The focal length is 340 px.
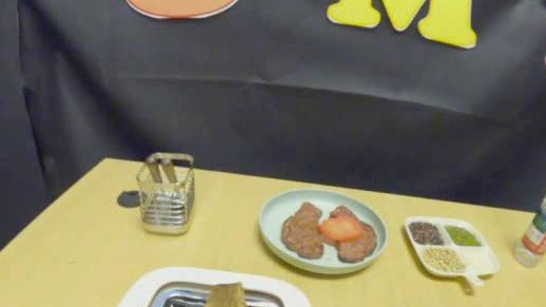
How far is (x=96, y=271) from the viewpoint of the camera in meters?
0.387

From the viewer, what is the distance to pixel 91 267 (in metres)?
0.392

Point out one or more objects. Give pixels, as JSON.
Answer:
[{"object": "wire metal holder", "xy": [167, 193]}]

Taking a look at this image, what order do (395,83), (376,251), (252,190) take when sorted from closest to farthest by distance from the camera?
1. (376,251)
2. (252,190)
3. (395,83)

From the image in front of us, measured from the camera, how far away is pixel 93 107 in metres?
0.735

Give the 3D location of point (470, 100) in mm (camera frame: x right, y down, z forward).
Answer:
(475, -159, 706)

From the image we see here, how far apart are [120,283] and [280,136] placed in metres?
0.502

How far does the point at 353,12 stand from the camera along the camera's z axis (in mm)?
665

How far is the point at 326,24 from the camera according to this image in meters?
0.679

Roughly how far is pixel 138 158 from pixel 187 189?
36.6 centimetres

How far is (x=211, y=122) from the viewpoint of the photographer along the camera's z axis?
0.755 metres

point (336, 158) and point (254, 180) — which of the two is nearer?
point (254, 180)

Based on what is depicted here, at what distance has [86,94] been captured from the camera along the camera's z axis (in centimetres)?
72.1

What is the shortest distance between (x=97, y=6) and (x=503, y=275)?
102.2 cm

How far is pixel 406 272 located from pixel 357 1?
0.616m

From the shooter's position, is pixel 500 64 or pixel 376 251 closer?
pixel 376 251

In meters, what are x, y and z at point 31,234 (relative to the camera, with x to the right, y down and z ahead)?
(-0.394, 0.141, 0.436)

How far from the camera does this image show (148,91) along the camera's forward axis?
2.372 ft
